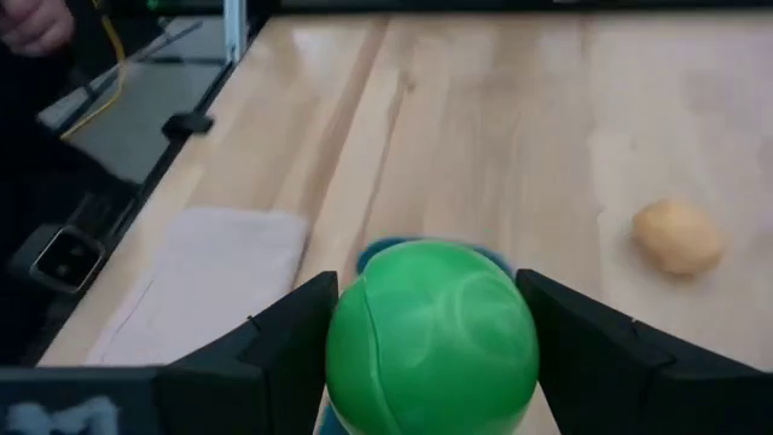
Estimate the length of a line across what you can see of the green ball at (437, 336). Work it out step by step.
True size ≈ 4.4 cm
Opposite edges: (327, 336), (536, 336)
Apparent size = 536 − 327 = 209 px
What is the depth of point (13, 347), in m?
0.310
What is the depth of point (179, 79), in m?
0.513
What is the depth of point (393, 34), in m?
0.503
